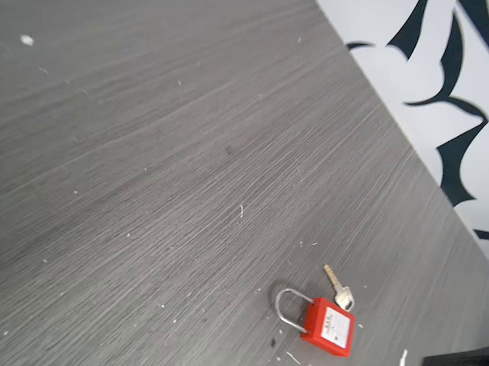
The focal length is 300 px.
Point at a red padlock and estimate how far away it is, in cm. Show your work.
Location: (328, 331)
Endpoints: (305, 341), (325, 299)
Size in the image = √((325 − 305)² + (341 − 299)²) = 47 px
Physical size ≈ 4.1 cm
Distance from the camera = focal length × physical size / size in the image = 300 × 4.1 / 47 = 26.2 cm
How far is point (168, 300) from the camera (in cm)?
23.6
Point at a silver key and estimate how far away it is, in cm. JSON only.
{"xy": [346, 294], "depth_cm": 33.0}
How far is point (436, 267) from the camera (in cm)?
43.4
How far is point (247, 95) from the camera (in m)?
0.340
